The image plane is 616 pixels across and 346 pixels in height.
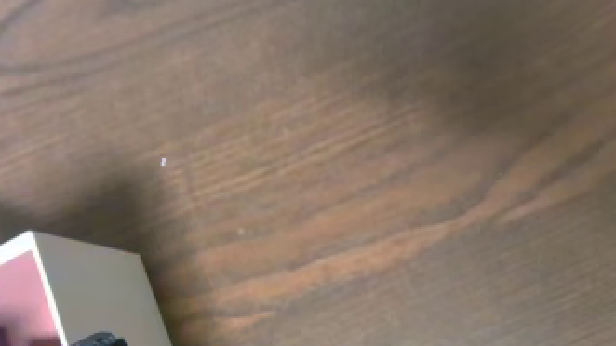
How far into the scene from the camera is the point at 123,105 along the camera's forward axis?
0.430 metres

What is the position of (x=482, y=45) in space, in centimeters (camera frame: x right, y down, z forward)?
(11.0, -8.0, 36.5)

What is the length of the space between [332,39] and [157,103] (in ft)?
0.406

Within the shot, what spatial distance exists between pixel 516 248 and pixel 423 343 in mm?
75

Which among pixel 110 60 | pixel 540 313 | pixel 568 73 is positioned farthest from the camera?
pixel 110 60

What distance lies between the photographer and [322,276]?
35.8 centimetres

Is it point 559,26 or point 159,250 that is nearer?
point 559,26

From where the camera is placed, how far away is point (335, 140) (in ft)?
1.240

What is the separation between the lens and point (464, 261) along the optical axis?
0.335 meters

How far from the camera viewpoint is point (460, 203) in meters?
0.344

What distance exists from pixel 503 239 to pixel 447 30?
0.451ft

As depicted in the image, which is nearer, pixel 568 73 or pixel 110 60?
pixel 568 73

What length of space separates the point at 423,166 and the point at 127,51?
223mm

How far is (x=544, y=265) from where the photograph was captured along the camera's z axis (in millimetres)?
321

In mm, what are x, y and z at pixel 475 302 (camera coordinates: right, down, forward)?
(94, 72, 328)

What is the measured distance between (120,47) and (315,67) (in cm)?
14.3

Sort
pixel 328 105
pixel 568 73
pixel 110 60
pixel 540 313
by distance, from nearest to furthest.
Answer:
1. pixel 540 313
2. pixel 568 73
3. pixel 328 105
4. pixel 110 60

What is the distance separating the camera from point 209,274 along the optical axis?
38.0 cm

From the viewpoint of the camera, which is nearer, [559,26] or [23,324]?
[559,26]

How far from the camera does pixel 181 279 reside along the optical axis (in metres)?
0.384

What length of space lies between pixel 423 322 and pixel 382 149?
4.16 inches

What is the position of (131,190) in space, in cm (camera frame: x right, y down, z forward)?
(-11.0, 1.1, 41.1)

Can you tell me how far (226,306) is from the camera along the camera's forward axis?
1.219 ft
